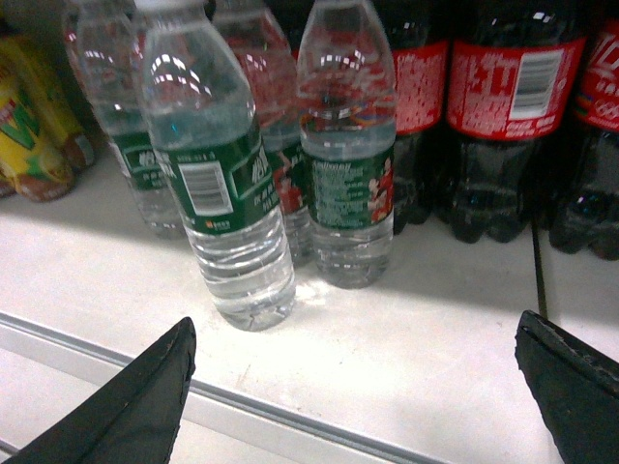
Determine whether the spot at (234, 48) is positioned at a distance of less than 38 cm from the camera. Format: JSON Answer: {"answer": true}
